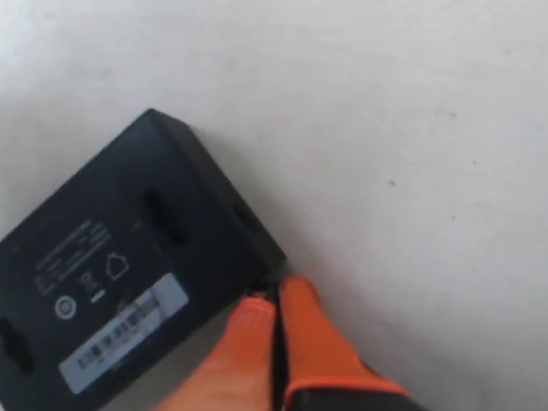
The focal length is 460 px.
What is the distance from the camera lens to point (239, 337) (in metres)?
0.089

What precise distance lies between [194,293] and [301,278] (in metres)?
0.031

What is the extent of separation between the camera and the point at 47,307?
0.387 ft

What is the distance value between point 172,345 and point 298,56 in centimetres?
8.4

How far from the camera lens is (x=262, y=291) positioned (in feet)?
0.360

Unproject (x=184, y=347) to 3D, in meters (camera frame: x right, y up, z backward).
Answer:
(-0.026, -0.041, -0.137)

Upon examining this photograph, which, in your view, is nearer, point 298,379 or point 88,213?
point 298,379

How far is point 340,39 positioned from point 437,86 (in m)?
0.030

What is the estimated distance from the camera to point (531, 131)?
0.387ft

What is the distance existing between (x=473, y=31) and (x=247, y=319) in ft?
0.306

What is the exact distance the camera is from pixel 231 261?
0.358 ft

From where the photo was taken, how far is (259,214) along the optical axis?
13.3cm

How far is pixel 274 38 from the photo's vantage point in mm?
133

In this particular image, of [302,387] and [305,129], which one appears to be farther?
[305,129]

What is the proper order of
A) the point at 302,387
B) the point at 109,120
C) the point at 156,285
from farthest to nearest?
the point at 109,120 → the point at 156,285 → the point at 302,387

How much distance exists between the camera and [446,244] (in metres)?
0.122

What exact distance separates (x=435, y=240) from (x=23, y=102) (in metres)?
0.134

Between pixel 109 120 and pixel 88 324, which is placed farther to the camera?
pixel 109 120

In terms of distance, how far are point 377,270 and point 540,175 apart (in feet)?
0.155

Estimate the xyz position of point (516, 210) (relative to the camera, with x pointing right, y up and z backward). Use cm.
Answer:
(6.2, -0.1, -11.8)

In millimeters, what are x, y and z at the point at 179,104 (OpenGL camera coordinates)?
(-29, 30, -139)

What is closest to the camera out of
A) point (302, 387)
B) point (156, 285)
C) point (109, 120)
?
point (302, 387)

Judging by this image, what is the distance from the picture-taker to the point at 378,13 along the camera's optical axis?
4.98 inches
